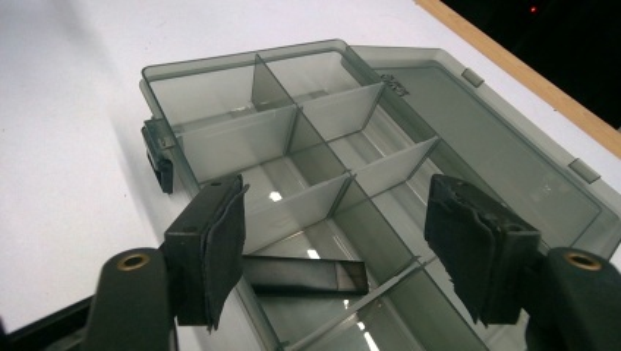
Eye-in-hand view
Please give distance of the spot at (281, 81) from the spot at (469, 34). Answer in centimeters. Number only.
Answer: 32.3
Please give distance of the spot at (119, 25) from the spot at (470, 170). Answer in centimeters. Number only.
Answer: 26.8
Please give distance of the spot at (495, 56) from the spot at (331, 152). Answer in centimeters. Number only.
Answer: 34.6
